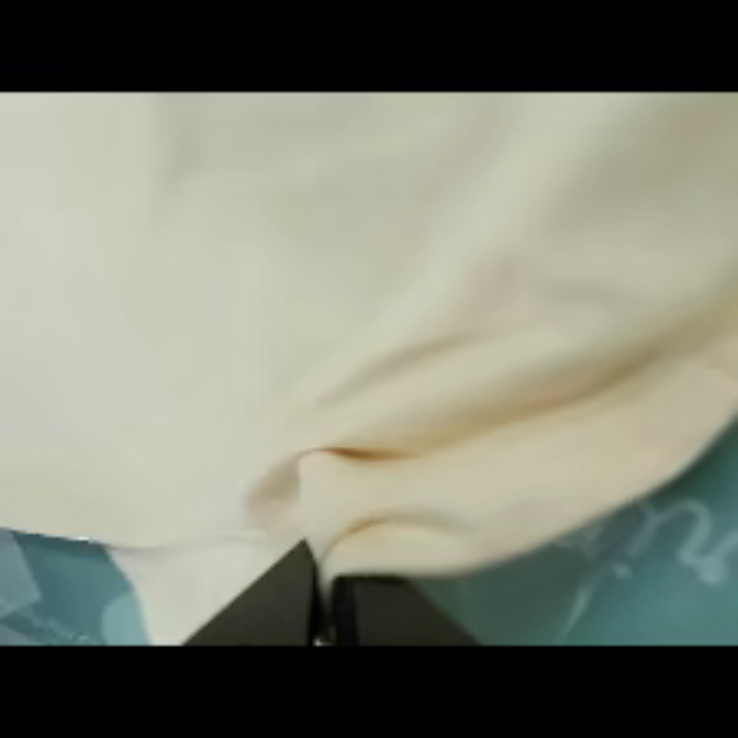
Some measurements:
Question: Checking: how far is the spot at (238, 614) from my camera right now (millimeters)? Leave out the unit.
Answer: 142

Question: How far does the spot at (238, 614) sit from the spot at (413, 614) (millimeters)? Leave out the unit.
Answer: 33

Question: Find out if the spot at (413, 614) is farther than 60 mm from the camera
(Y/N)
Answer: Y

